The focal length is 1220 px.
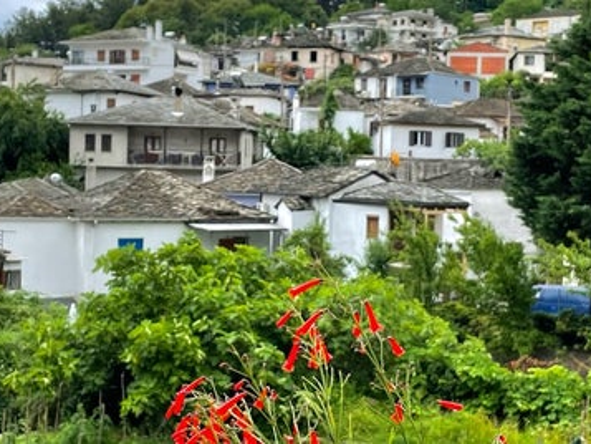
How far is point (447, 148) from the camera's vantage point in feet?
184

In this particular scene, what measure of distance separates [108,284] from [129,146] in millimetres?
34145

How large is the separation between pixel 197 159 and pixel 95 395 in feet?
110

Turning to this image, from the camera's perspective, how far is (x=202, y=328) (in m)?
14.4

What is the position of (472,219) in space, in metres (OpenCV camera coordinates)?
(3.50, -0.05, 24.07)

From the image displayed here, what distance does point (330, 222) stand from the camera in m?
32.9

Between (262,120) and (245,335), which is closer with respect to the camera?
(245,335)

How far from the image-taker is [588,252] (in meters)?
21.8

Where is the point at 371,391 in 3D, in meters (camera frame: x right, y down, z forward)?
(0.92, 2.05, 14.74)

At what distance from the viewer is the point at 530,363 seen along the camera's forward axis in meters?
21.2

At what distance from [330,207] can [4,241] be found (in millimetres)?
8631

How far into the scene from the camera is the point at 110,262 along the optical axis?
50.6ft

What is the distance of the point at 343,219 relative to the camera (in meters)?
32.6

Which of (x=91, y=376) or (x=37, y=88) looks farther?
(x=37, y=88)

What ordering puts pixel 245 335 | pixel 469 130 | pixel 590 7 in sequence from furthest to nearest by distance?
pixel 469 130 → pixel 590 7 → pixel 245 335

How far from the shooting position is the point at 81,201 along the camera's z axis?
106ft

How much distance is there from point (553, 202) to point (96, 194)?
14.1 metres

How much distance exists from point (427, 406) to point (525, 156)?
12.0 meters

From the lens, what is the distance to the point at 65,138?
5248cm

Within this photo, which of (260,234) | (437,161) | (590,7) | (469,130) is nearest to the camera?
(590,7)

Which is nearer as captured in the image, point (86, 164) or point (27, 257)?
point (27, 257)

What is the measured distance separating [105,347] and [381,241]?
51.9 ft

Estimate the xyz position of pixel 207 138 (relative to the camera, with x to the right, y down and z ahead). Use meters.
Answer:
(-3.50, -3.34, 48.84)
